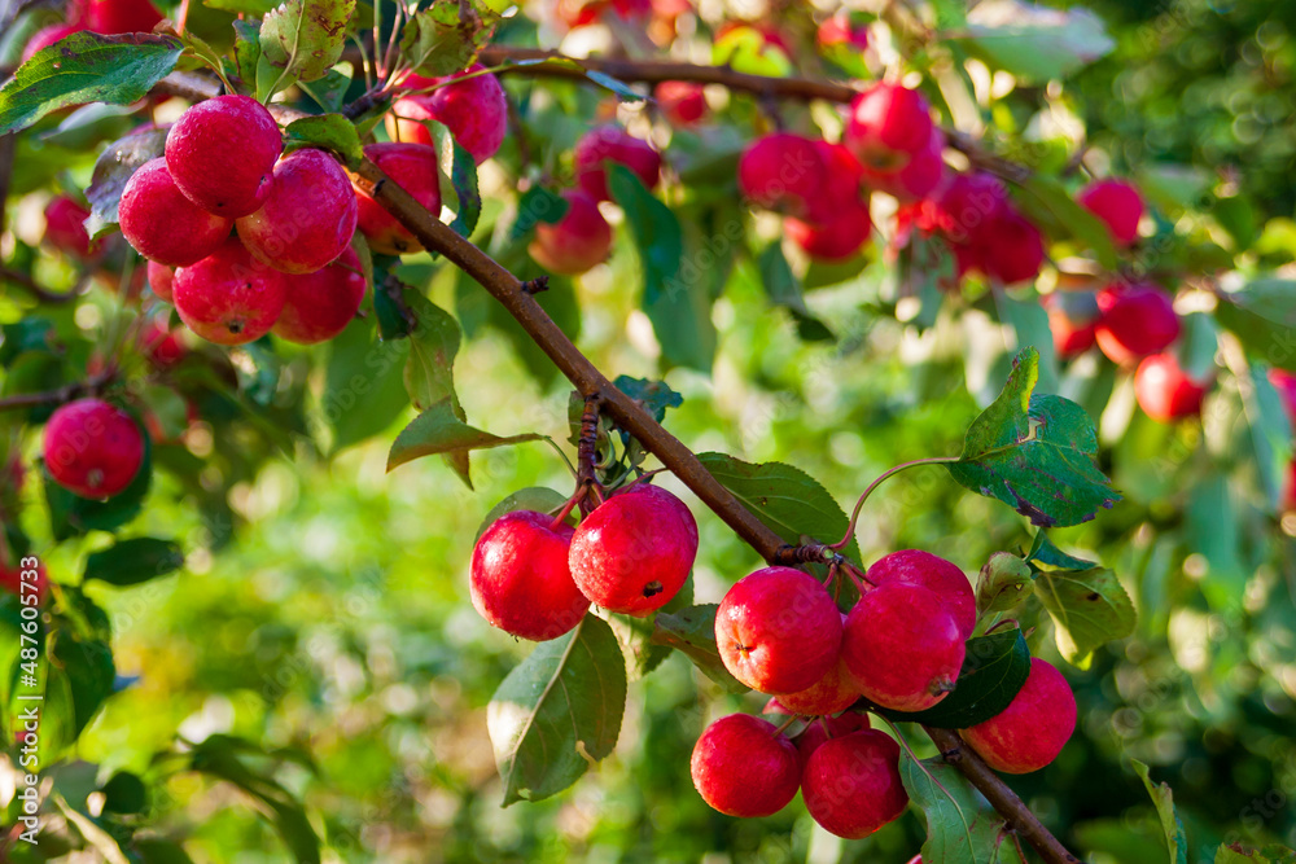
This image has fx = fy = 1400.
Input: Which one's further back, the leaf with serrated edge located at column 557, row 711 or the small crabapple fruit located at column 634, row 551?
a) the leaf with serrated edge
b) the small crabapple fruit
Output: a
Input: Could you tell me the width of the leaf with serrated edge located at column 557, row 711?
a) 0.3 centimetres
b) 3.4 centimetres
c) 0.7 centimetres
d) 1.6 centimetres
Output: b
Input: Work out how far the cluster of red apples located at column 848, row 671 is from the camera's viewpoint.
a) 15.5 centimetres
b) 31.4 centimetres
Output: b
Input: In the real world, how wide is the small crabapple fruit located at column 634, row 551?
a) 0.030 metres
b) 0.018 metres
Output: a
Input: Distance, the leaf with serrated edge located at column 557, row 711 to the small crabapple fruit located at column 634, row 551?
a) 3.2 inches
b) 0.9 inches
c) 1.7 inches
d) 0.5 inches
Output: a
